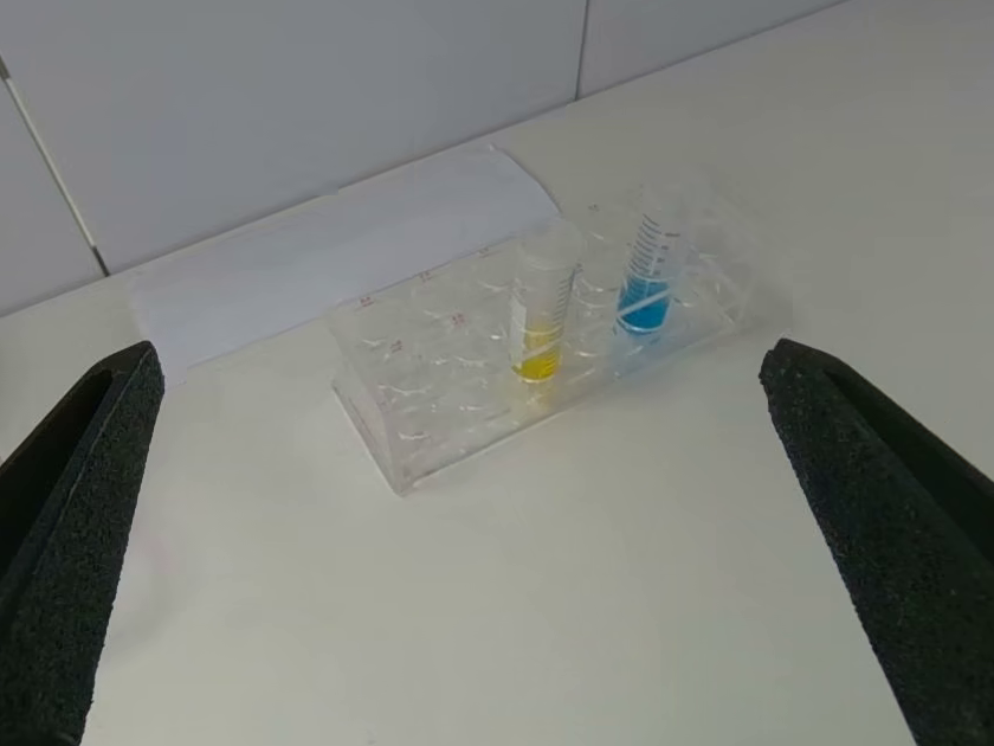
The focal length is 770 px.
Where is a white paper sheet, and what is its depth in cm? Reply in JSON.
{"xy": [232, 291], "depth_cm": 52.2}
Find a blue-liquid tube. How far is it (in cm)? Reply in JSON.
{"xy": [658, 250], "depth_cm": 39.0}
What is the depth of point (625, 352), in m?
0.47
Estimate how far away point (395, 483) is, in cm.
42.6
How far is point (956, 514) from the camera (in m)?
0.08
